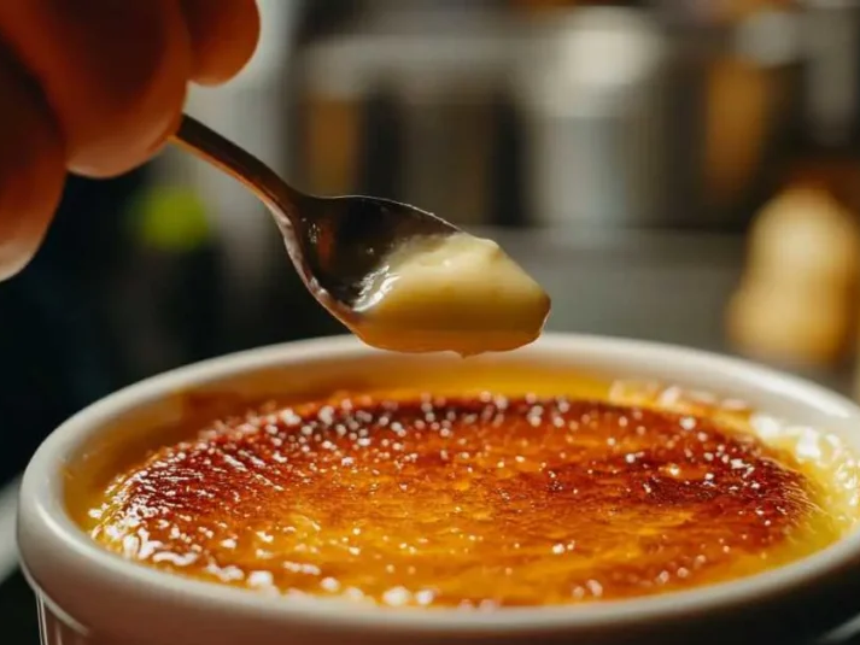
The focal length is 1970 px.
distance from camera to the metal spoon: 9.0 in
